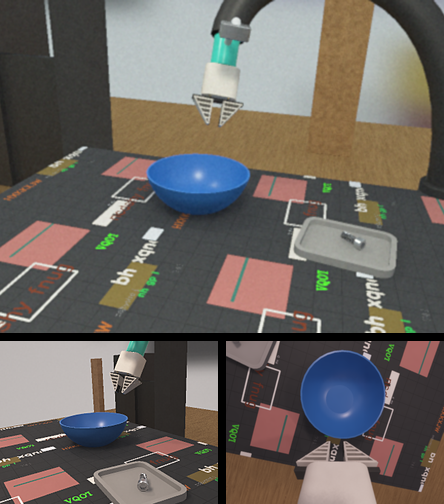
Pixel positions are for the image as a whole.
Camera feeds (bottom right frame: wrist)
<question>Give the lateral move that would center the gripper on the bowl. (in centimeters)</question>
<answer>Estimate: 1.5 cm right.</answer>
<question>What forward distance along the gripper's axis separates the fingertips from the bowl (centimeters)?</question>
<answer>That'd be 15.4 cm.</answer>
